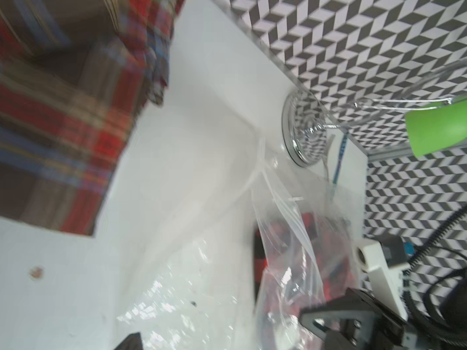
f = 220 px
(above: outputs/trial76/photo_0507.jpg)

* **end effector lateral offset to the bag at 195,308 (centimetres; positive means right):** -2
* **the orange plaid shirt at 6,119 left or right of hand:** left
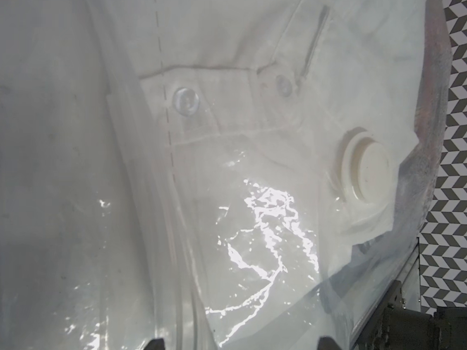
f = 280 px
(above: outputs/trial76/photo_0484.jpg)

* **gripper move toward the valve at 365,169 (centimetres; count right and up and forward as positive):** +11, +0, +11
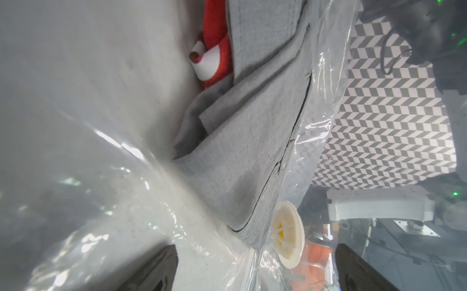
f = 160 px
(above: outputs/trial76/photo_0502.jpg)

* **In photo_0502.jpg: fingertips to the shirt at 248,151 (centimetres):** 5
